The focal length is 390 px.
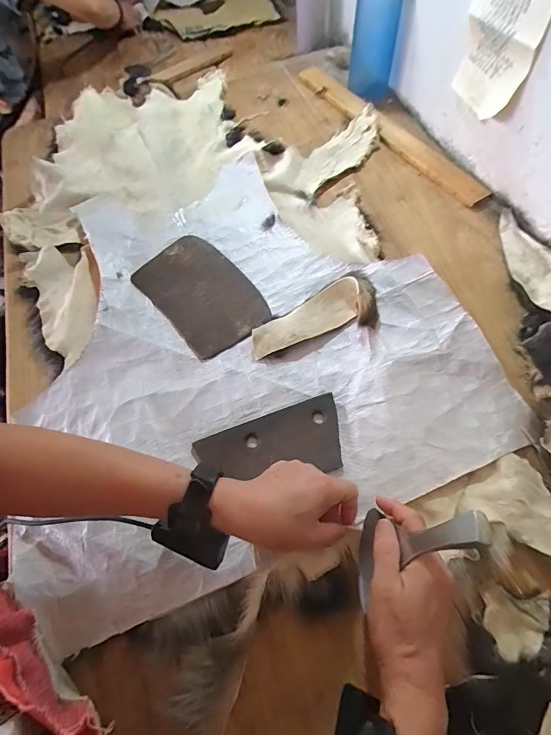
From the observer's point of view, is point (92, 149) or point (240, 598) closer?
point (240, 598)

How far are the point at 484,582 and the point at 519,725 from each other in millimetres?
106

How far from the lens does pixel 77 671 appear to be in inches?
14.71

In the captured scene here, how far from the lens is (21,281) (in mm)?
587

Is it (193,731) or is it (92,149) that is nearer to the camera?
(193,731)

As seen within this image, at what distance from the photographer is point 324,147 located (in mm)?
723

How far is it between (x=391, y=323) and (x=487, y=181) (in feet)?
1.06

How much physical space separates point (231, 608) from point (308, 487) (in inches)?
5.45

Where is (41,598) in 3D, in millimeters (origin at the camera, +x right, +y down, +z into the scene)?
(-234, 231, 393)

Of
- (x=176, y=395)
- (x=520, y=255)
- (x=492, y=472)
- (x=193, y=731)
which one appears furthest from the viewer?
(x=520, y=255)

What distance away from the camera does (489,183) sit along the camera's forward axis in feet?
2.06

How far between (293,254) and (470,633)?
19.73 inches

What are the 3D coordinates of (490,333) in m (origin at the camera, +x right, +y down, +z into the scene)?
(0.293, -0.046, 0.535)

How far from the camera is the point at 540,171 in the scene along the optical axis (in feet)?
1.80

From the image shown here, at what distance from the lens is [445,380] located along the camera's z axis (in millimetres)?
485

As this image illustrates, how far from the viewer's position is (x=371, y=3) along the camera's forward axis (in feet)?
2.31

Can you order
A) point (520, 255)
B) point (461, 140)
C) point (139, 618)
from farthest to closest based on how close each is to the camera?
point (461, 140)
point (520, 255)
point (139, 618)

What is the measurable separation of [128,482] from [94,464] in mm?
32

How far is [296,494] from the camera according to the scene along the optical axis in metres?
0.36

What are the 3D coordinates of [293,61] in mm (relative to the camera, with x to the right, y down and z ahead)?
(42, -696, 895)

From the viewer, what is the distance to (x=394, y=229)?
2.045ft

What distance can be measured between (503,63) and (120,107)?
668mm
